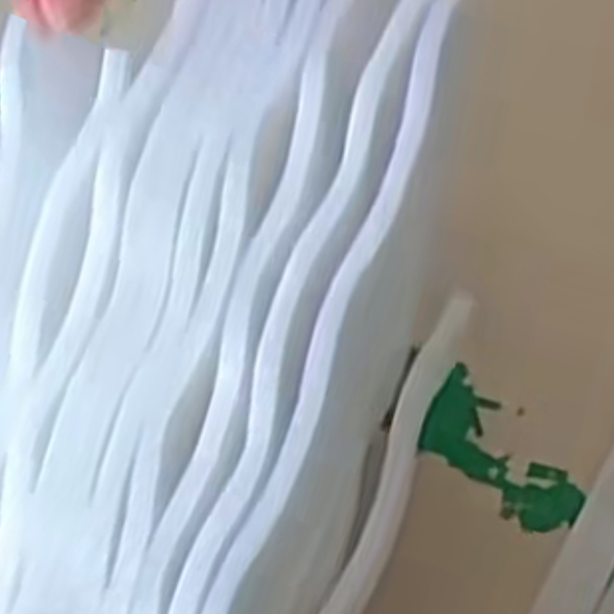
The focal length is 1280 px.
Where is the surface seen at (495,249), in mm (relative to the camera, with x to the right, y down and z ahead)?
(75, -22, 518)

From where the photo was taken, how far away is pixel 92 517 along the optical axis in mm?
271

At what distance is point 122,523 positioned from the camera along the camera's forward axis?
0.882 feet

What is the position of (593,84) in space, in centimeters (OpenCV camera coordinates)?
(11.4, -8.7, 52.7)

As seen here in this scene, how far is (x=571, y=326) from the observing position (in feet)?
1.686

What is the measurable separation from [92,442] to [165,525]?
1.00 inches

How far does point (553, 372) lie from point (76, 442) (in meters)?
0.271

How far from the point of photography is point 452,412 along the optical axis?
0.496 metres

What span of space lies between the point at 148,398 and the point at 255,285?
34 millimetres

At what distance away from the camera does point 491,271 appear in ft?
1.690

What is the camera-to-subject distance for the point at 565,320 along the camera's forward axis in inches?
20.23

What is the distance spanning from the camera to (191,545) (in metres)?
0.267

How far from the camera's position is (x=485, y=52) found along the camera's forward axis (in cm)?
52.6

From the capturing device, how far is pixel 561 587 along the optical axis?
46.1cm

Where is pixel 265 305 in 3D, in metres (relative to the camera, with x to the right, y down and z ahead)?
(-0.009, 0.000, 0.284)
